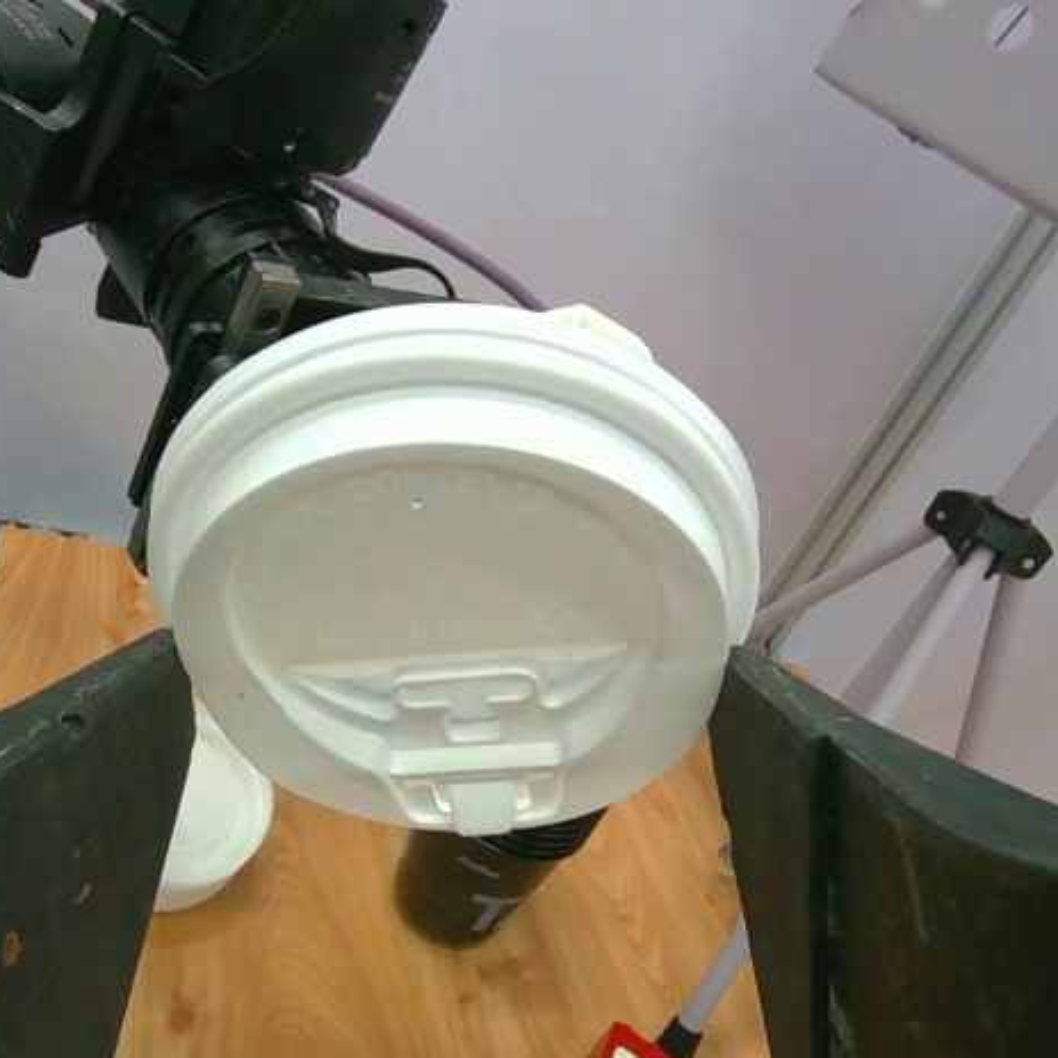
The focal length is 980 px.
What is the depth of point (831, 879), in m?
0.10
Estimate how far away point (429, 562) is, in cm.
12.4
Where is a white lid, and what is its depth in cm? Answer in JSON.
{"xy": [454, 523], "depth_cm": 12.0}
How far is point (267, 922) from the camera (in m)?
0.48
